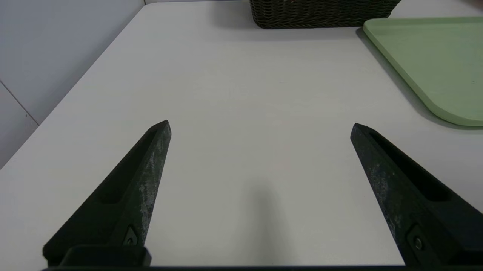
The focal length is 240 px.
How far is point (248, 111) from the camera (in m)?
0.267
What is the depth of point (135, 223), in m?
0.078
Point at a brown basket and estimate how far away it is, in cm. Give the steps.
Position in the image: (320, 15)
Edge pixels: (252, 14), (390, 14)
Span in the image = 390 − 252 = 138 px
True span ≈ 23.7 cm
Distance from the camera = focal length × true span / span in the image = 240 × 23.7 / 138 = 41.2 cm
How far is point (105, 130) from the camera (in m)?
0.251
